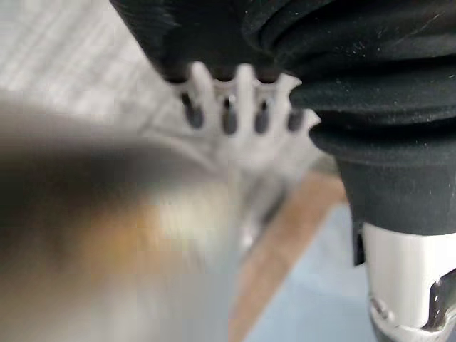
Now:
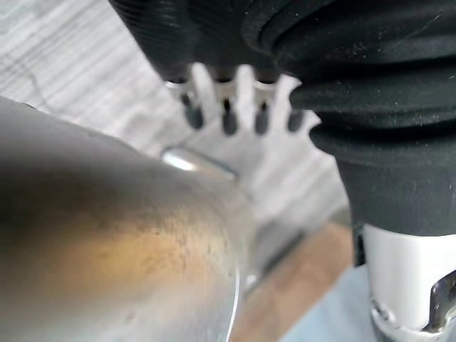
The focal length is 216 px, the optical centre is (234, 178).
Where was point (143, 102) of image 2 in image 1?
[91, 89]
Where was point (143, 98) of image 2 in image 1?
[90, 85]
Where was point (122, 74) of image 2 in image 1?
[60, 63]
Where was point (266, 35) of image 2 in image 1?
on the gripper
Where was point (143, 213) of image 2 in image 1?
moved
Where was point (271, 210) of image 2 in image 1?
[250, 171]
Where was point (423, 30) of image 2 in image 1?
on the gripper
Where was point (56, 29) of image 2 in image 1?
out of view
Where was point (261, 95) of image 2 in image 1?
on the gripper
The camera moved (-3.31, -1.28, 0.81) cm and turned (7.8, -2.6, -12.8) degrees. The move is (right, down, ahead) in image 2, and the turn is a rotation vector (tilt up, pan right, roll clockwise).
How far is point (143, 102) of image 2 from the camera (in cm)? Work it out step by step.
In image 1: (91, 89)
Lens distortion: small
Corrected for the turn = (91, 89) rotated by (-7.8, 2.6, 12.8) degrees = (130, 98)
Disparity in x = 130 − 143 = -13 px
Pixels from centre = 130 − 234 = -104 px
Depth = (focal length × move right − pixels from centre × move ahead) ÷ disparity = (216 × (-3.31) − (-104) × 0.81) ÷ (-13) = (-714.96 − (-84.24)) ÷ (-13) = -630.72 ÷ (-13) = 48.5 cm
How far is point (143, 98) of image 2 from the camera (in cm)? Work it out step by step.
In image 1: (90, 85)
Lens distortion: small
Corrected for the turn = (90, 85) rotated by (-7.8, 2.6, 12.8) degrees = (130, 94)
Disparity in x = 130 − 143 = -13 px
Pixels from centre = 130 − 234 = -104 px
Depth = (focal length × move right − pixels from centre × move ahead) ÷ disparity = (216 × (-3.31) − (-104) × 0.81) ÷ (-13) = (-714.96 − (-84.24)) ÷ (-13) = -630.72 ÷ (-13) = 48.5 cm
